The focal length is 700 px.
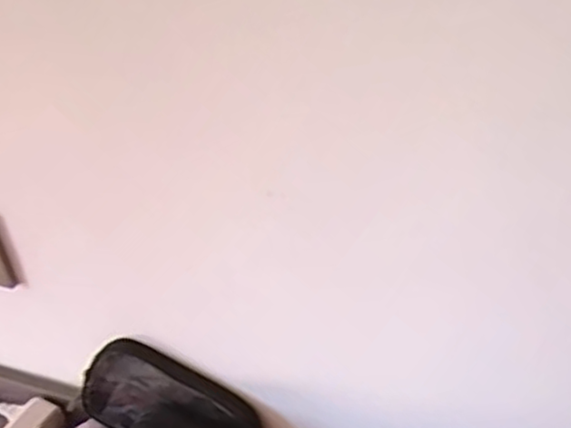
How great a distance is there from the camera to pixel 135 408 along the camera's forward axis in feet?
2.328

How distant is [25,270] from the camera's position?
0.688 m

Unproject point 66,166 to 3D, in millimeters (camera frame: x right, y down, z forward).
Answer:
(-179, -37, 597)

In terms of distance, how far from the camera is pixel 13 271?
69.2cm

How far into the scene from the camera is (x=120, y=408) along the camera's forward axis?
2.322 feet

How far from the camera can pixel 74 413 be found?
2.346ft

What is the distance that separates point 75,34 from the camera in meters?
0.478

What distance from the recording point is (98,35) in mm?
476

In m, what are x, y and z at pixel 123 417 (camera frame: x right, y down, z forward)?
(-0.165, 0.209, 0.712)

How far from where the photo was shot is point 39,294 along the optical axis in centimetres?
70.7

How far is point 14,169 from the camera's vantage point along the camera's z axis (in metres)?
0.617
